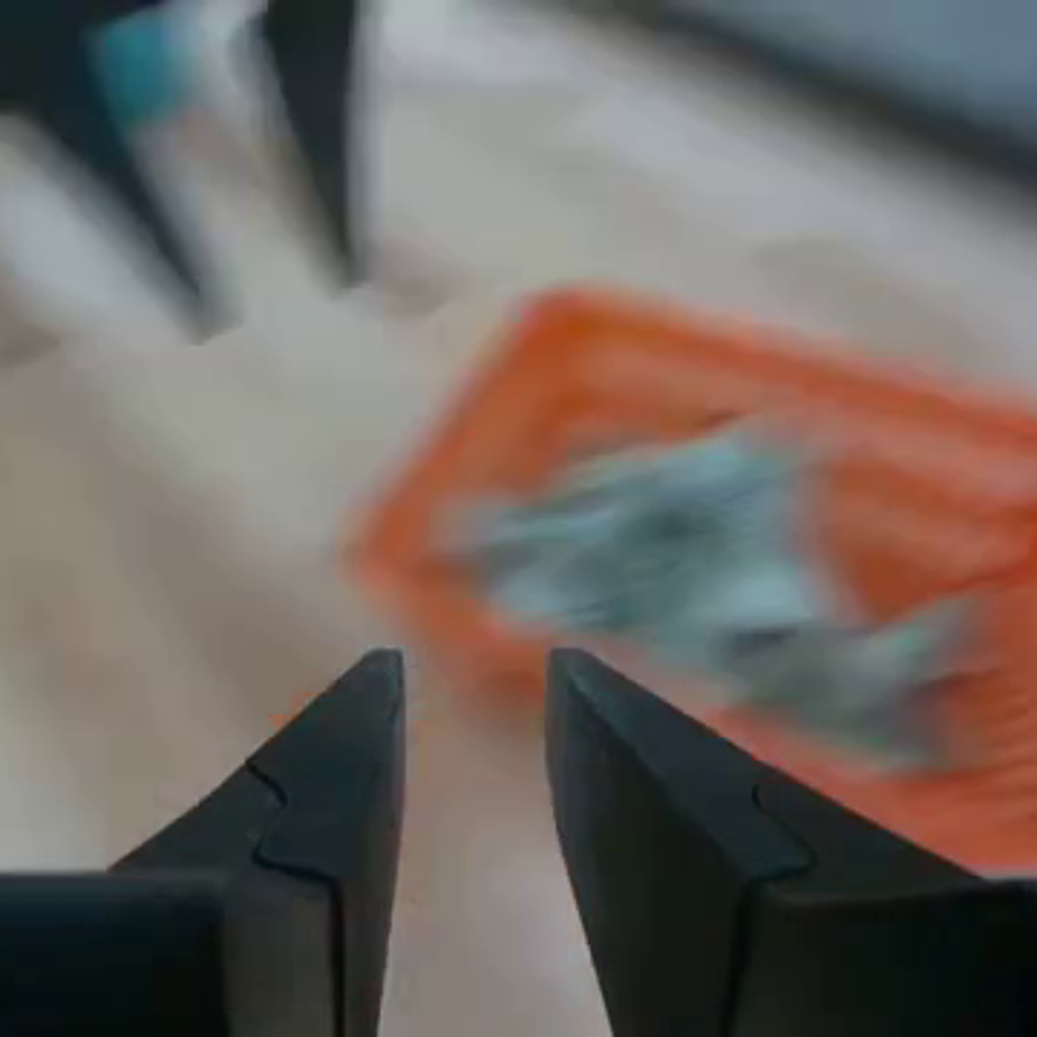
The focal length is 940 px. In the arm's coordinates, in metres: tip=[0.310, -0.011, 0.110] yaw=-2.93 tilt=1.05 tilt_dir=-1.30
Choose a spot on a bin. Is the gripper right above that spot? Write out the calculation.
Bin: at (931, 485)
Spot straight below the gripper: (488, 976)
Offset right in the picture: about 0.121 m
Offset up in the picture: about 0.107 m
Picture right, in the arm's axes = (cos(yaw), sin(yaw)) = (cos(-2.93), sin(-2.93)) = (-0.978, -0.210)
Picture up, in the arm's axes = (-sin(yaw), cos(yaw)) = (0.210, -0.978)
Move = offset right * picture right + offset up * picture up = 0.121 * (-0.978, -0.210) + 0.107 * (0.210, -0.978) = (-0.096, -0.130) m
New position = tip + move = (0.310, -0.011) + (-0.096, -0.130) = (0.214, -0.141) m
Distance to move = sqrt((-0.096)^2 + (-0.130)^2) = 0.162 m
Lined up (within 0.02 m)? 0.162 >= 0.02, so no
